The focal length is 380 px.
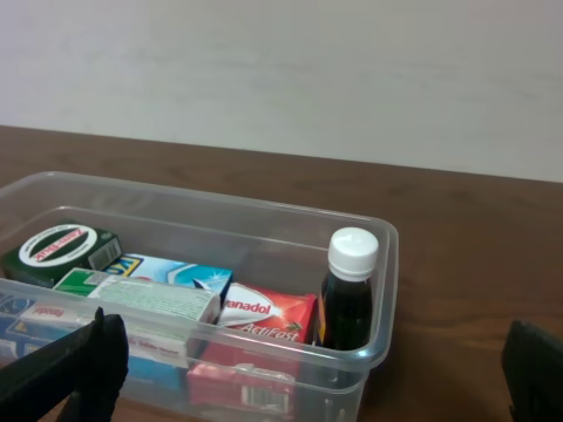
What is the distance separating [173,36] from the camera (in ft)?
1.91

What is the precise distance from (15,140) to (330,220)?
671mm

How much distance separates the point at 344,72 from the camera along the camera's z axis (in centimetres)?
53.7

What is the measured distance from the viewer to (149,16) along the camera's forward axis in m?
0.58

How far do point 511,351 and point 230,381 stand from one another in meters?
0.19

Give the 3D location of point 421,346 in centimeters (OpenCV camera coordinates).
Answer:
(11.4, 11.0, 29.9)

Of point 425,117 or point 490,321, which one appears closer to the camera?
point 490,321

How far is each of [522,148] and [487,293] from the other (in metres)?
0.29

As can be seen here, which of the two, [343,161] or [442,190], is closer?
[442,190]

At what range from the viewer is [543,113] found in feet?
1.61

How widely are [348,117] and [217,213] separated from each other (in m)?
0.32

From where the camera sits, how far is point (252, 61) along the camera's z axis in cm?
56.6

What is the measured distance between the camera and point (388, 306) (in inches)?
8.19

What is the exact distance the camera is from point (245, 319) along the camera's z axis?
279 mm

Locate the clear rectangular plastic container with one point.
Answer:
[236, 213]

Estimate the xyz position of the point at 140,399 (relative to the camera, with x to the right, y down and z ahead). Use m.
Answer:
(-0.097, 0.130, 0.271)

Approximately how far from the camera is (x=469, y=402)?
10.10 inches

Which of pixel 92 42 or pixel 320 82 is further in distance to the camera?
pixel 92 42
